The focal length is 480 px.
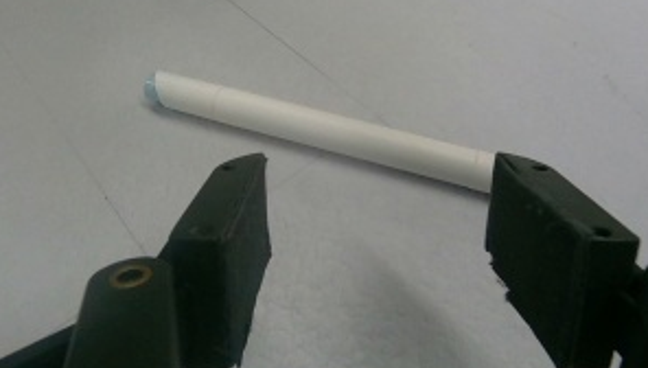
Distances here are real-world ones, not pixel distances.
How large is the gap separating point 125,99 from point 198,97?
34 millimetres

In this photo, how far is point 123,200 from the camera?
6.15 inches

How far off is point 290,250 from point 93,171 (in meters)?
0.07

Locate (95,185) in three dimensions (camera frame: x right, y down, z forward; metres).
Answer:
(-0.076, 0.000, 0.160)

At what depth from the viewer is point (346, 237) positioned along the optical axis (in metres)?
0.15

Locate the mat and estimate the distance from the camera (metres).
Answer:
[322,128], 0.161 metres

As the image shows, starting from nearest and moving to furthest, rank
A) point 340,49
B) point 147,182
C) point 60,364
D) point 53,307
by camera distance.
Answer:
point 60,364 → point 53,307 → point 147,182 → point 340,49

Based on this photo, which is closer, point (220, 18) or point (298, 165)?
point (298, 165)

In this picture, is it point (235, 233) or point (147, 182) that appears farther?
point (147, 182)

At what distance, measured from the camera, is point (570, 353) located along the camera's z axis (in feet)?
0.24

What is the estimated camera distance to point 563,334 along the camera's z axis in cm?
7.4

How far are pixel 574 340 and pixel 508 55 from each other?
0.500 feet

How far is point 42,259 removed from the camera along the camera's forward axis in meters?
0.14

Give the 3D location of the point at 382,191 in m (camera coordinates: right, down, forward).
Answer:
(0.019, 0.002, 0.158)

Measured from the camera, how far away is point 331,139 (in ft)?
0.53

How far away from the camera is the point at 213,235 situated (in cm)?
7.1

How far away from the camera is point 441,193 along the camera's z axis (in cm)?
15.7

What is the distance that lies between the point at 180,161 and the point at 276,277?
2.20 inches
